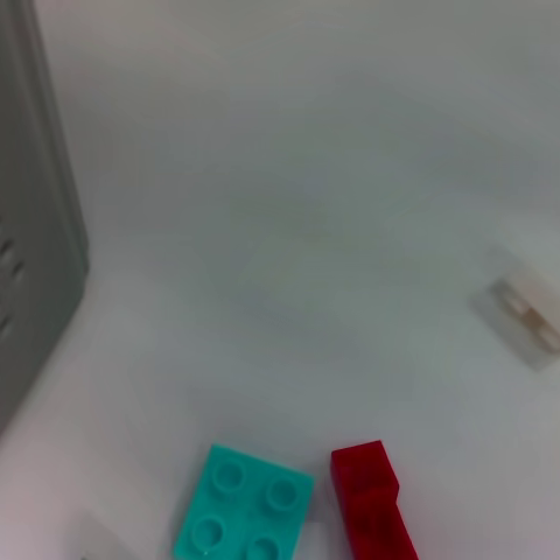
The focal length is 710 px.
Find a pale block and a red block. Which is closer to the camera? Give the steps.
Pale block: at (532, 319), depth ≈ 23.9 cm
Red block: at (372, 502), depth ≈ 20.1 cm
Comparison: 20.1 < 23.9
Closer: red block
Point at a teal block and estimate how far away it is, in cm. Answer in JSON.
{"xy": [243, 506], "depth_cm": 19.8}
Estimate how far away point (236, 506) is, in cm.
19.7
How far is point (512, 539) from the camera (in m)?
0.210
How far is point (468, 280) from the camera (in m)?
0.246
